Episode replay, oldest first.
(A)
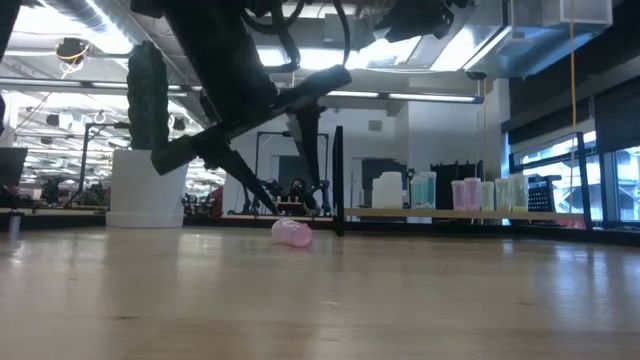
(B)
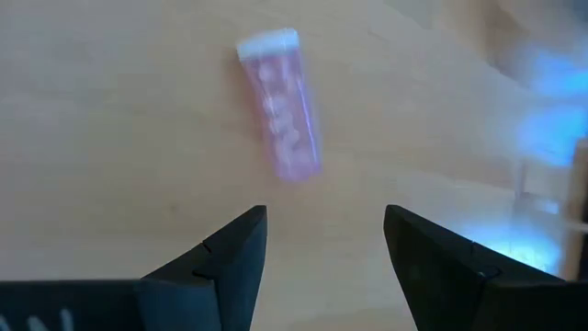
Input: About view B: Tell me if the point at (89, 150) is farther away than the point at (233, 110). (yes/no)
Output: No
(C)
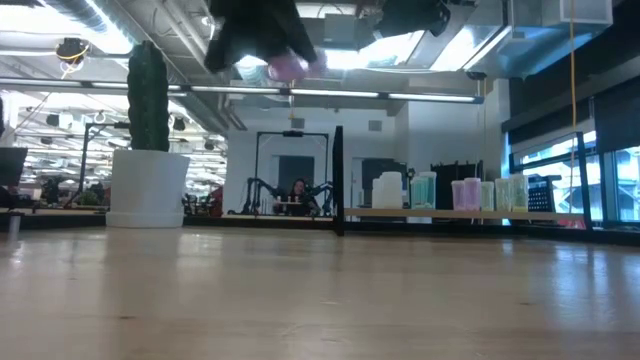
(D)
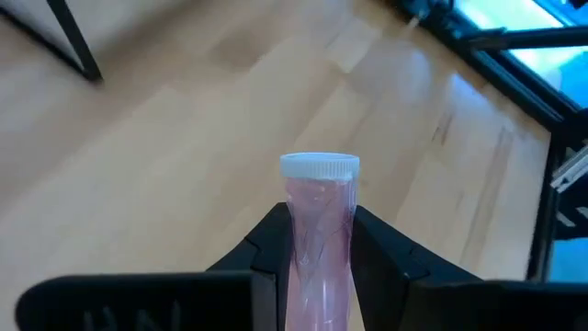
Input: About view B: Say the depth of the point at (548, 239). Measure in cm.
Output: About 33.2 cm.
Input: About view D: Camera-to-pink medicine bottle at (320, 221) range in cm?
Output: Depth: 9.9 cm.
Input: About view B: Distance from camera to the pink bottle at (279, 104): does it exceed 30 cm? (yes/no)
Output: No
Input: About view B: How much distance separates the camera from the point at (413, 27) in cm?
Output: Around 18.9 cm.
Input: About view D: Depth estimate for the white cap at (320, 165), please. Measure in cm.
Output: Somewhere near 9.5 cm.
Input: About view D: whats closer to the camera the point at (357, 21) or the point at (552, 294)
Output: Closer: the point at (552, 294)
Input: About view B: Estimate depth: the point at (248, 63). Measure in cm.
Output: The point at (248, 63) sits about 13.7 cm away.
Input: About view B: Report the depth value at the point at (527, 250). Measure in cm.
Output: Maybe 30.9 cm.
